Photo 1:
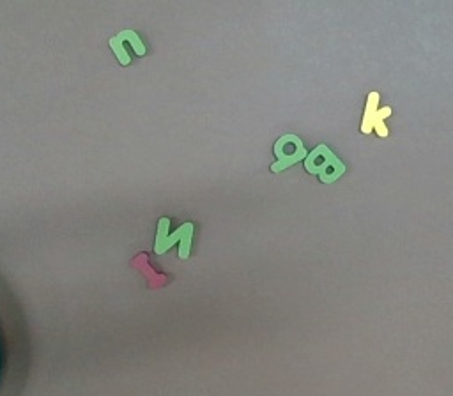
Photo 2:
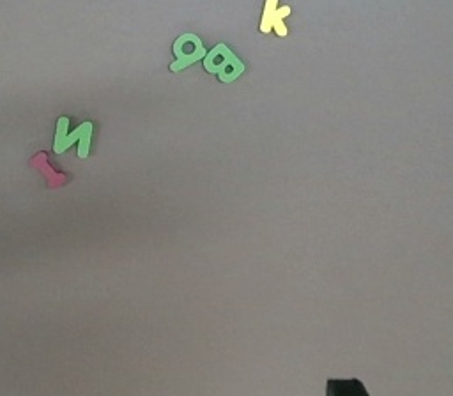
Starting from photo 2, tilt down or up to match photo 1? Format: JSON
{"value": "up"}
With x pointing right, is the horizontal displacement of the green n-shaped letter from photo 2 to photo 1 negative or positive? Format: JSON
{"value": "positive"}
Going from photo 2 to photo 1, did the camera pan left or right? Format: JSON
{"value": "left"}
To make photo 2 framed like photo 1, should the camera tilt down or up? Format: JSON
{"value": "up"}
